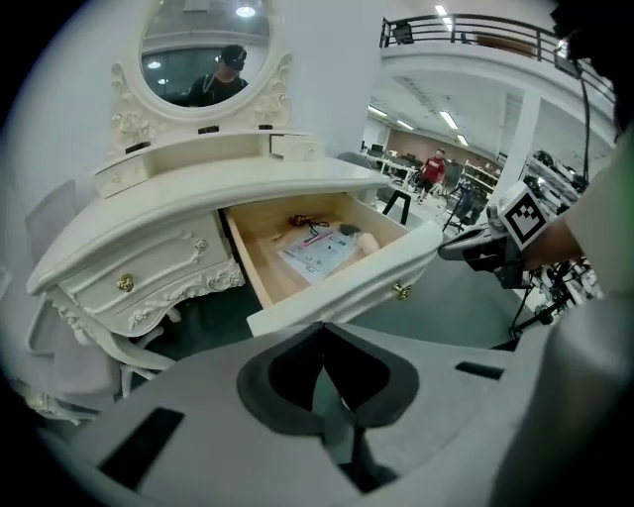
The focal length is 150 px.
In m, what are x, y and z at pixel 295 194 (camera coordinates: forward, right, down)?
(0.278, -0.046, -0.109)

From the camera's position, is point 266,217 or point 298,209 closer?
point 266,217

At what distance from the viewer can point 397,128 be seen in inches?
179.26

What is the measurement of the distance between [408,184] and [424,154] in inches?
61.12

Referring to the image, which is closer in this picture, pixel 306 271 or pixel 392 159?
pixel 306 271

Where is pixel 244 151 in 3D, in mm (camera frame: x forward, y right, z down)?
(451, -274, -363)

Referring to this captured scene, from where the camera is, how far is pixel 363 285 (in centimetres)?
16.4

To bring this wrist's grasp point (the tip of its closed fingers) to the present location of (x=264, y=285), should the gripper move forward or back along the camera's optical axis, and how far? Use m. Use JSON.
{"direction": "forward", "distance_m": 0.139}

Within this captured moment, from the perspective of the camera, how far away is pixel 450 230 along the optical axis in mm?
2609

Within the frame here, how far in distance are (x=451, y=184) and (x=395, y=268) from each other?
6615mm

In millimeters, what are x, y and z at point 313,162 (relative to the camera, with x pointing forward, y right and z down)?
(424, -18, -272)

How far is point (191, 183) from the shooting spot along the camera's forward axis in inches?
8.58

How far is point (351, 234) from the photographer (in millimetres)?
378

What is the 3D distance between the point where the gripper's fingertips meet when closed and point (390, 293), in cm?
14.3

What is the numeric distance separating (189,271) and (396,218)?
1.13 m

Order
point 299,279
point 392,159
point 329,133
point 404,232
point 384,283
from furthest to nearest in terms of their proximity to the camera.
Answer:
point 392,159, point 329,133, point 404,232, point 299,279, point 384,283

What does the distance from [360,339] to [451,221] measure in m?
4.17

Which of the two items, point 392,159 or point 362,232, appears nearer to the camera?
point 362,232

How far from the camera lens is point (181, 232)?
0.20 meters

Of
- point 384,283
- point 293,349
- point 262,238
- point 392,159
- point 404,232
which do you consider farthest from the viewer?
point 392,159

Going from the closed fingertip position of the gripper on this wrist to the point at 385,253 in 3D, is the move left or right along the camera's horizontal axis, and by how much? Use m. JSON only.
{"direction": "right", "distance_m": 0.083}

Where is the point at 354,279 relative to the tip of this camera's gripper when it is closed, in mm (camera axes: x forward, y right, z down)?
(53, 31, -20)

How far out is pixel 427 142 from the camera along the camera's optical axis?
4060 mm

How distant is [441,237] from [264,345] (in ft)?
1.06

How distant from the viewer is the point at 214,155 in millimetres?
408

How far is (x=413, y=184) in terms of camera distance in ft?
14.74

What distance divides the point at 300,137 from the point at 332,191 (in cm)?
23.0
